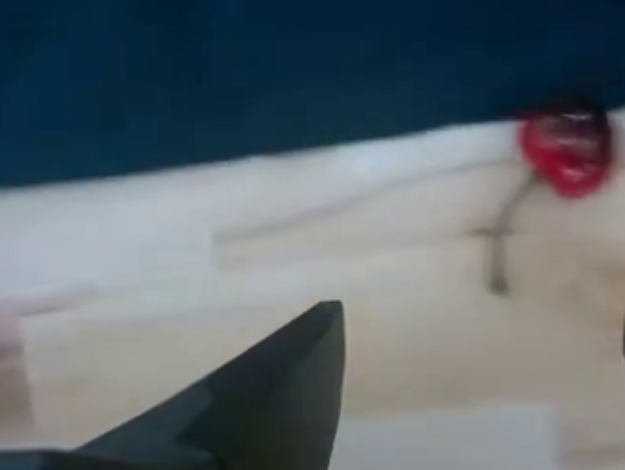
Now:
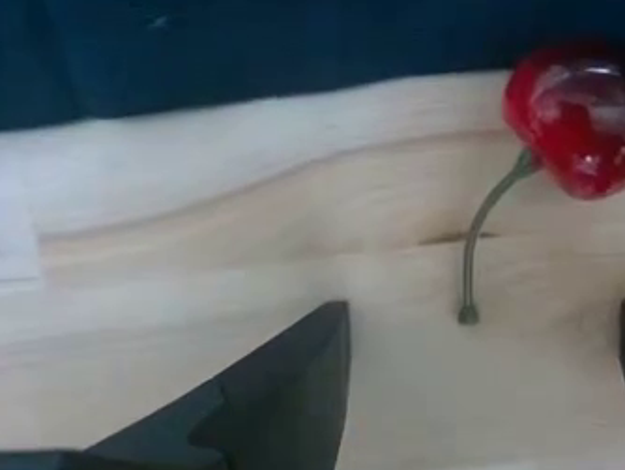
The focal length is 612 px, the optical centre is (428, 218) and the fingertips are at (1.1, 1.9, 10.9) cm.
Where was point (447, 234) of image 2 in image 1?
[481, 228]
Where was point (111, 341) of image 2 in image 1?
[258, 307]
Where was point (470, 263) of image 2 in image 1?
[498, 248]
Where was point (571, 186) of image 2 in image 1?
[561, 192]
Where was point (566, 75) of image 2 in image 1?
[555, 122]
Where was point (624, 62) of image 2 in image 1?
[593, 113]
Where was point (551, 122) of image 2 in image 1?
[547, 152]
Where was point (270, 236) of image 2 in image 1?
[364, 231]
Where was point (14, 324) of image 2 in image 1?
[194, 295]
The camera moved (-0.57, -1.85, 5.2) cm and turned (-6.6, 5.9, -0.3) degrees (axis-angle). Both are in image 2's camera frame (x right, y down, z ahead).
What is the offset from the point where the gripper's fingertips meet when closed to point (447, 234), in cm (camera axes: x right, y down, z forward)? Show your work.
Match in image 1: (481, 228)
Lens distortion: small
Without the rotation = (481, 228) rotated by (6.6, -5.9, 0.3) degrees = (418, 157)
Shift in y = 157 − 234 = -77 px
Pixels from centre = 157 − 218 = -61 px
Depth = (focal length × move down − pixels from centre × move ahead) ÷ shift = (612 × (-1.85) − (-61) × 5.2) ÷ (-77) = (-1132.2 − (-317.2)) ÷ (-77) = -815 ÷ (-77) = 10.6 cm
Right of the camera = (x − centre x) × depth ÷ focal length = (447 − 428) × 10.6 ÷ 612 = 0.3 cm
Down from the camera = (y − centre y) × depth ÷ focal length = (234 − 218) × 10.6 ÷ 612 = 0.3 cm
Offset = (right, down, depth) − fingertips = (0.3, 0.3, 10.6) − (1.1, 1.9, 10.9) = (-0.8, -1.6, -0.3) cm
Between the fingers? maybe
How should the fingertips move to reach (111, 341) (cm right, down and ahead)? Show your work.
Match in image 1: (258, 307)
Lens distortion: small
Without the rotation = (258, 307) rotated by (6.6, -5.9, 0.3) degrees = (190, 237)
Shift in y = 237 − 341 = -104 px
Pixels from centre = 237 − 218 = 19 px
Depth = (focal length × move down − pixels from centre × move ahead) ÷ shift = (612 × (-1.85) − 19 × 5.2) ÷ (-104) = (-1132.2 − 98.8) ÷ (-104) = -1231 ÷ (-104) = 11.8 cm
Right of the camera = (x − centre x) × depth ÷ focal length = (111 − 428) × 11.8 ÷ 612 = -6.1 cm
Down from the camera = (y − centre y) × depth ÷ focal length = (341 − 218) × 11.8 ÷ 612 = 2.4 cm
Offset = (right, down, depth) − fingertips = (-6.1, 2.4, 11.8) − (1.1, 1.9, 10.9) = (-7.2, 0.5, 0.9) cm
Between the fingers? no
